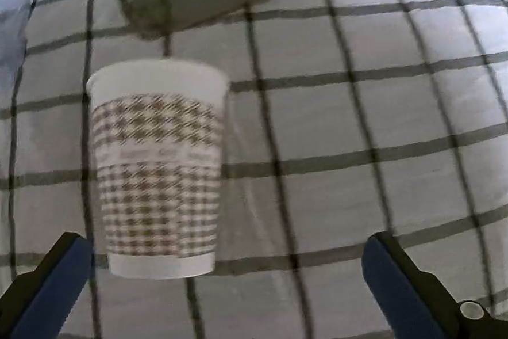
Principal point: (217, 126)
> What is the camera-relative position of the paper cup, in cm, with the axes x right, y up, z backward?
(-2.7, -1.3, -15.1)
